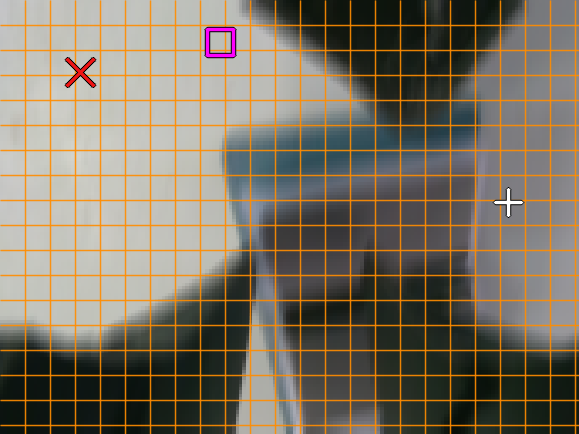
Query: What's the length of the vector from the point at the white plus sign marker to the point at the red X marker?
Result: 183 mm.
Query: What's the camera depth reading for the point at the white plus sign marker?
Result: 174 mm.
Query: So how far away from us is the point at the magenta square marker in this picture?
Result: 140 mm.
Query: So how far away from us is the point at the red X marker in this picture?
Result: 140 mm.
